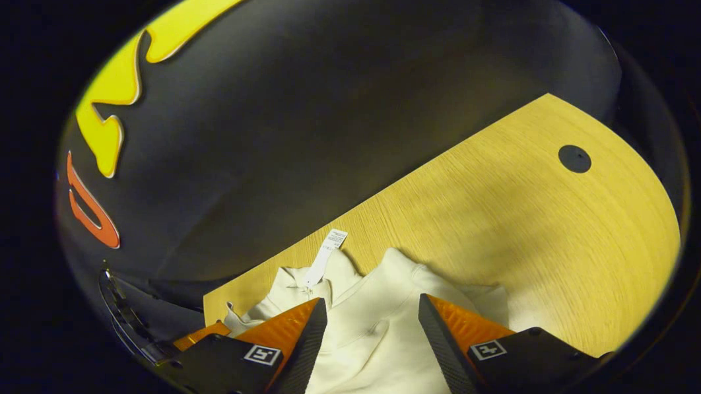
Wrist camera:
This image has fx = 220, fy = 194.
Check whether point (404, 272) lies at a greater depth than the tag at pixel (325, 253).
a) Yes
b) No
b
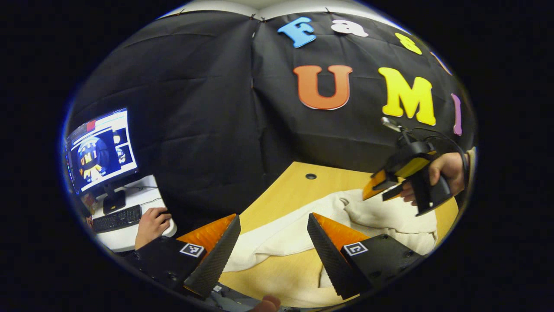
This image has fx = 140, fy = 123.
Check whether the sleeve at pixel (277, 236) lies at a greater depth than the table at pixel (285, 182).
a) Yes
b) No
b
